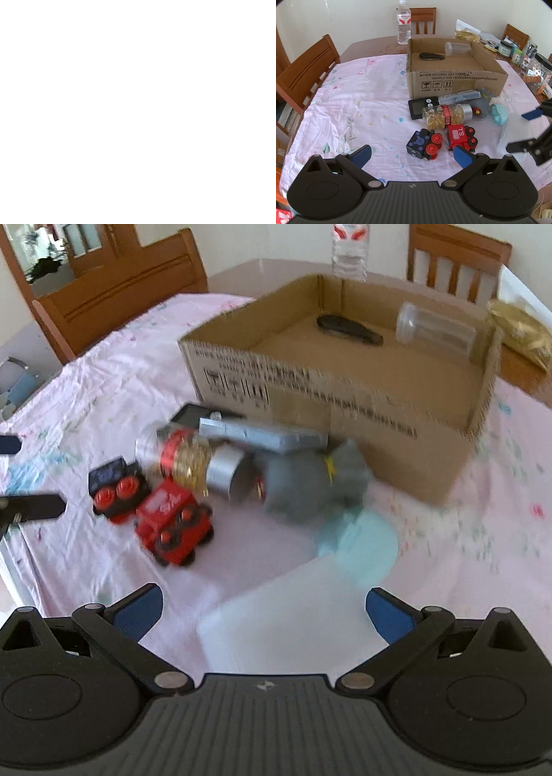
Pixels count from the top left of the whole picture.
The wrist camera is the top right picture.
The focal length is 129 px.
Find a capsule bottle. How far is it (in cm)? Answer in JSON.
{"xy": [446, 116], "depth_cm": 21.7}
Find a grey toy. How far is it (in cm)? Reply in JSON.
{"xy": [481, 107], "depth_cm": 23.2}
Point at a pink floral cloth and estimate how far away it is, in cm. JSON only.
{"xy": [353, 103], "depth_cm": 29.5}
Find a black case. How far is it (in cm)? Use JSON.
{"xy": [431, 56], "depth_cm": 38.9}
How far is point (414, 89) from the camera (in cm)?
27.5
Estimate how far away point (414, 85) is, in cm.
26.7
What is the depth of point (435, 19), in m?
0.987
